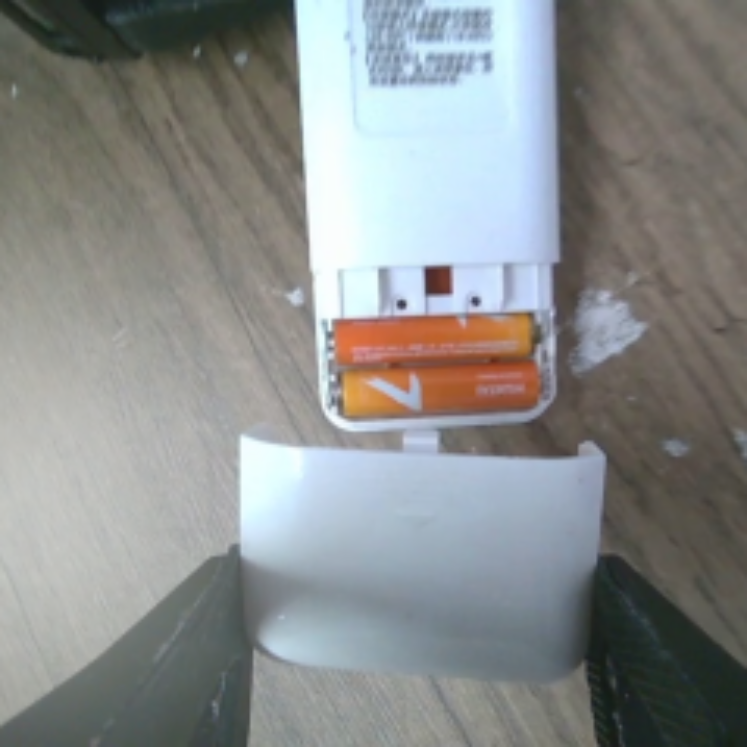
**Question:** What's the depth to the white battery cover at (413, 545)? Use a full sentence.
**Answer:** The white battery cover at (413, 545) appears at a camera distance of 8.6 centimeters.

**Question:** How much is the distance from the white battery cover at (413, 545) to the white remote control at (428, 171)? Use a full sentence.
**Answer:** Between the white battery cover at (413, 545) and the white remote control at (428, 171), the distance is 7.6 centimeters.

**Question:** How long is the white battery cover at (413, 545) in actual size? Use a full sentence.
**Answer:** The true length of the white battery cover at (413, 545), not its pixel size, is 5.2 centimeters.

